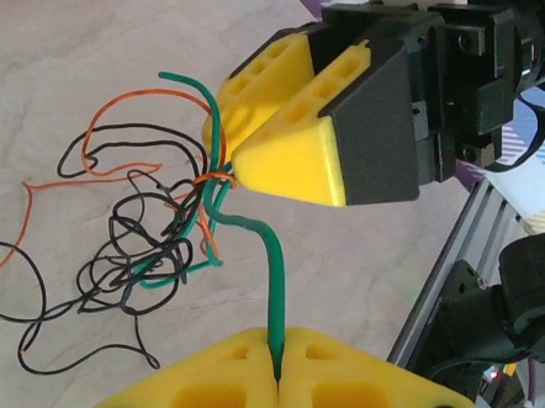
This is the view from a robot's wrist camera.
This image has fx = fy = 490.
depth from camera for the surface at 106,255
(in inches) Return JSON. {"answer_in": 12.6}
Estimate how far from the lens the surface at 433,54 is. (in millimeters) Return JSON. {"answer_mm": 166}
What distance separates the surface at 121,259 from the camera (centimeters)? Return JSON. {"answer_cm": 32.6}
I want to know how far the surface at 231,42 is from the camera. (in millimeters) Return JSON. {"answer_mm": 522}
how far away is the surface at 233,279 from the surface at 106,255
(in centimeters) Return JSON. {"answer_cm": 9.7}
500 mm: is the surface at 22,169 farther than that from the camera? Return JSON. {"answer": false}
